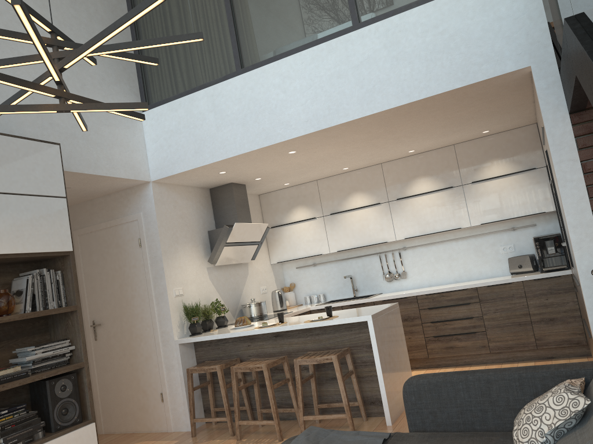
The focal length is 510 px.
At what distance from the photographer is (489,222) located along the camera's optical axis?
5.59m

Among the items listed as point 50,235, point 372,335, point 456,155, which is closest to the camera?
point 50,235

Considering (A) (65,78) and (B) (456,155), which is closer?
(A) (65,78)

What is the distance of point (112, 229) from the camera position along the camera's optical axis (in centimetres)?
524

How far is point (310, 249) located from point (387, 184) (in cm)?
128

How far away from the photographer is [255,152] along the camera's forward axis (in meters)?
4.60

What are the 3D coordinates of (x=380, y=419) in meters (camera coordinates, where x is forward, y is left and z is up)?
(4.14, -0.67, -1.59)

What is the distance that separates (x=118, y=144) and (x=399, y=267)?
3581 mm

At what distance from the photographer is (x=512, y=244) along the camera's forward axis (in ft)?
19.0

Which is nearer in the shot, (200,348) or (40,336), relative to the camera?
(40,336)

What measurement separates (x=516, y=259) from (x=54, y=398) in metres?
4.63

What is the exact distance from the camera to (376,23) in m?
4.04

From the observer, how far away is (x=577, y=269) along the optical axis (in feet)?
11.3

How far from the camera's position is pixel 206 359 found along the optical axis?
4.97 meters

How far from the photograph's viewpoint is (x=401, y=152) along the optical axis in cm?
572

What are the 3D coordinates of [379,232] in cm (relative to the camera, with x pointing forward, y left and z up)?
(615, -99, -12)

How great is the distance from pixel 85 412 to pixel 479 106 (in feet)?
12.7

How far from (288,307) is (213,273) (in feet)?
4.54

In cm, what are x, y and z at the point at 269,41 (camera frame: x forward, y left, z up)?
(452, 24, 159)

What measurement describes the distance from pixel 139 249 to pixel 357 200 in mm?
2645

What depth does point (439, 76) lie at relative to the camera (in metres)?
3.82

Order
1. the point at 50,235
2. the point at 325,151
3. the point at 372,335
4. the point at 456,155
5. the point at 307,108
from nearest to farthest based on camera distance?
the point at 50,235 → the point at 372,335 → the point at 307,108 → the point at 325,151 → the point at 456,155

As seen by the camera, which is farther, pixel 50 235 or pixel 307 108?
pixel 307 108
